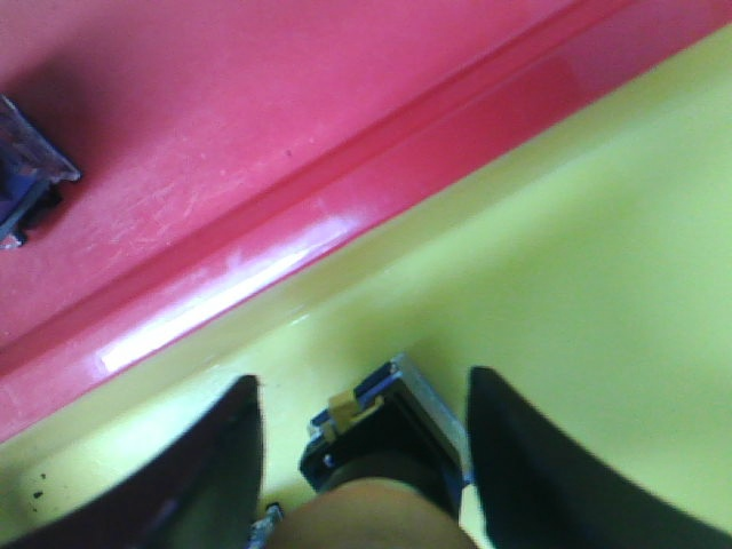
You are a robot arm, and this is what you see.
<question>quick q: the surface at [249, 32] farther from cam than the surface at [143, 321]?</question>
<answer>yes</answer>
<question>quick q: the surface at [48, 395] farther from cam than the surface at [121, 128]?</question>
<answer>no</answer>
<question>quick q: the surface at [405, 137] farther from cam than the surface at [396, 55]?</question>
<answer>no</answer>
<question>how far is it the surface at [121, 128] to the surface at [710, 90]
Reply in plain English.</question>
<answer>154 millimetres</answer>
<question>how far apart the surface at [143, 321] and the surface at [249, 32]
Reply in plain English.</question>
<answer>Roughly 81 millimetres in a straight line.</answer>
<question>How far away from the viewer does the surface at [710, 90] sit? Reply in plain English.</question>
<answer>Roughly 142 millimetres.</answer>
